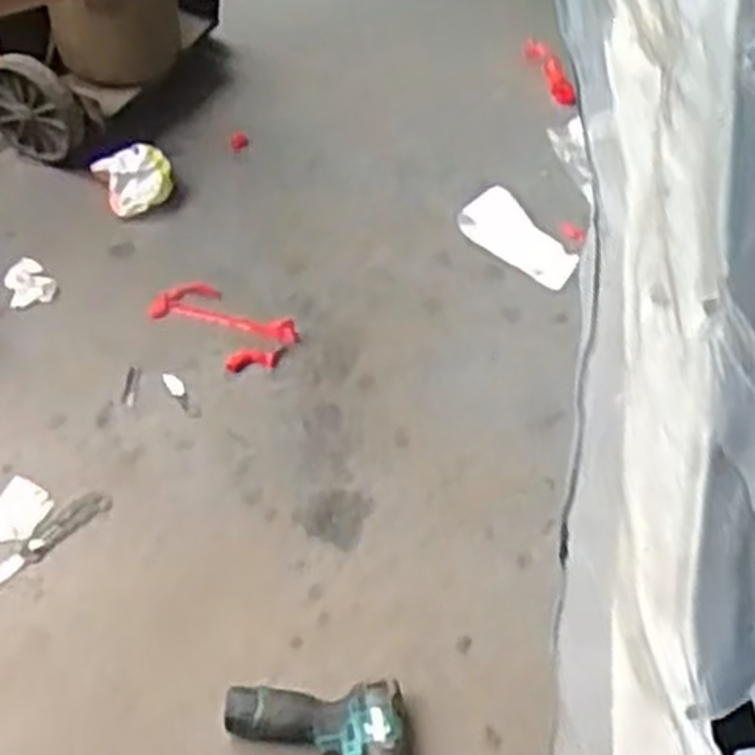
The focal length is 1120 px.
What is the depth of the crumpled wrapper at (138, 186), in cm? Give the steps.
Opposite edges: (106, 198), (172, 168)
Actual size: about 12.3 cm
Size in the image = sqrt((172 - 106)^2 + (198 - 168)^2) = 72 px
Distance from the camera = focal length * actual size / size in the image = 1120 * 12.3 / 72 = 191.3 cm
